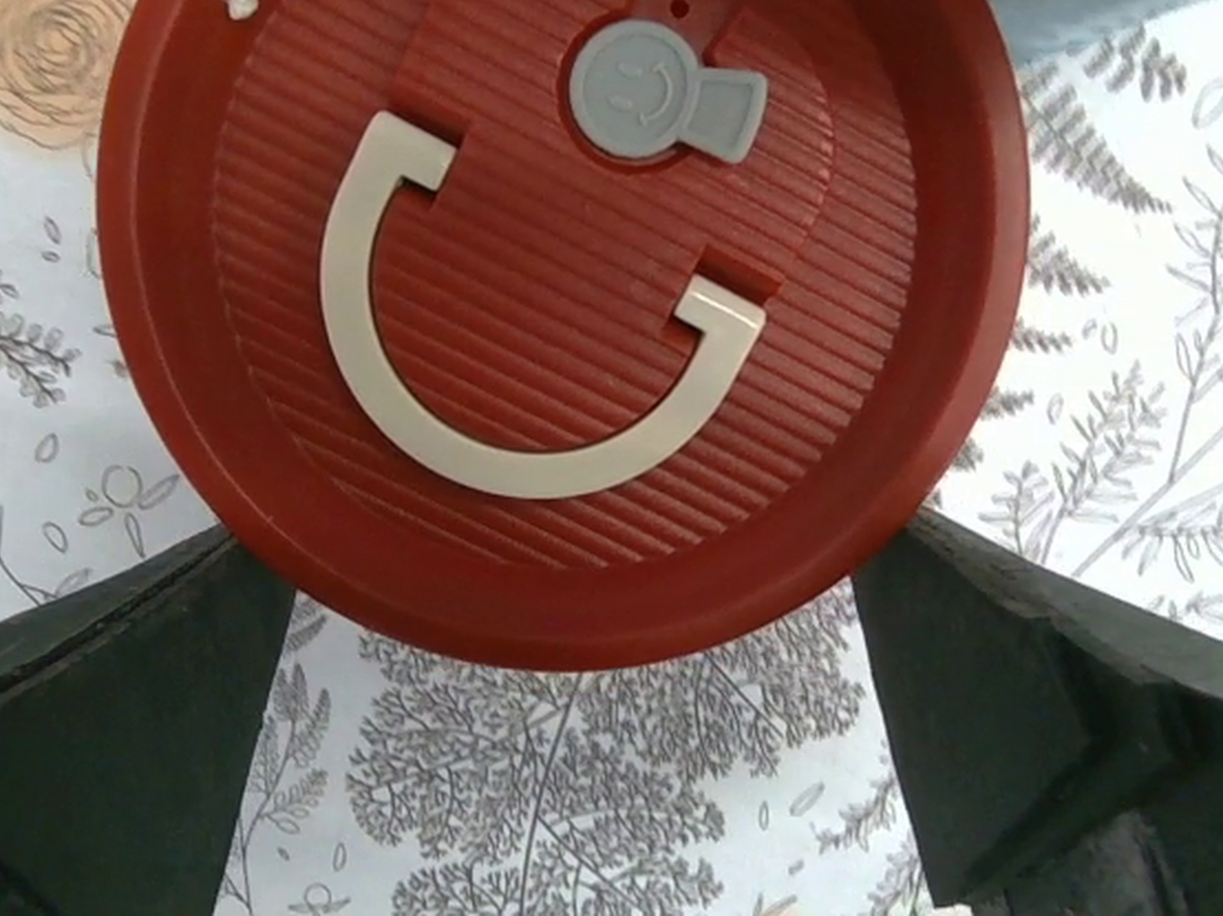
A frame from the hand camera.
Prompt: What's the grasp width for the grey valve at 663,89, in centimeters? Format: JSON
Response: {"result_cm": 1.4}

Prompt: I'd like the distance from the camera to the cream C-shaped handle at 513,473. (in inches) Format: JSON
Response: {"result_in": 4.4}

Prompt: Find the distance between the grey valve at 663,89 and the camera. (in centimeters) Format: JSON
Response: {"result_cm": 10.9}

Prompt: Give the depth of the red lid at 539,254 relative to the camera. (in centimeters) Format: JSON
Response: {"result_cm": 11.2}

